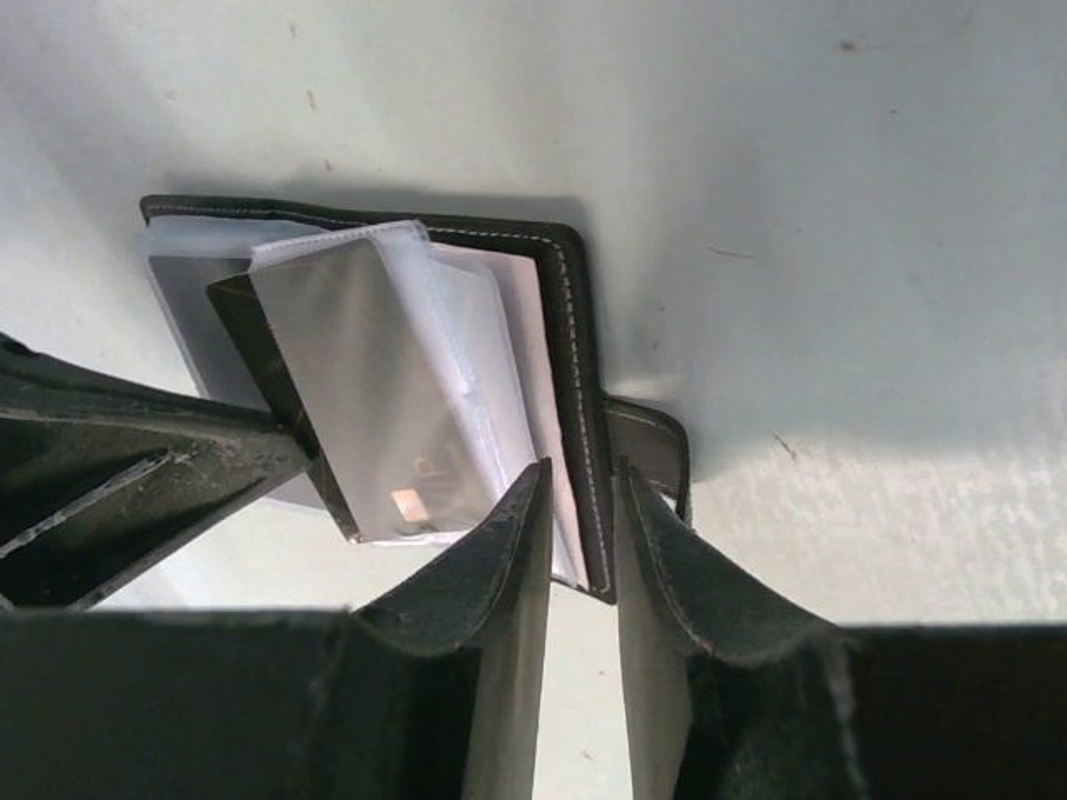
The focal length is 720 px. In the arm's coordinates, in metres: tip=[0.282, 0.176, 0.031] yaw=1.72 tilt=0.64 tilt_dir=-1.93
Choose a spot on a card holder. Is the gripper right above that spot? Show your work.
Card holder: pixel (616, 429)
Going straight down, the gripper lands at: (629, 434)
Gap right in the picture ≈ -0.003 m
Gap up in the picture ≈ -0.001 m
Picture right, in the arm's axes = (cos(yaw), sin(yaw)) = (cos(1.72), sin(1.72)) = (-0.149, 0.989)
Picture up, in the arm's axes = (-sin(yaw), cos(yaw)) = (-0.989, -0.149)
Move = gap right × picture right + gap up × picture up = -0.003 × (-0.149, 0.989) + (-0.001) × (-0.989, -0.149) = (0.001, -0.003) m
Target = tip + move = (0.282, 0.176) + (0.001, -0.003) = (0.283, 0.173) m
Length of the move = √(0.001² + (-0.003)²) = 0.003 m
Lined up (within 0.02 m)? 0.003 < 0.02, so yes
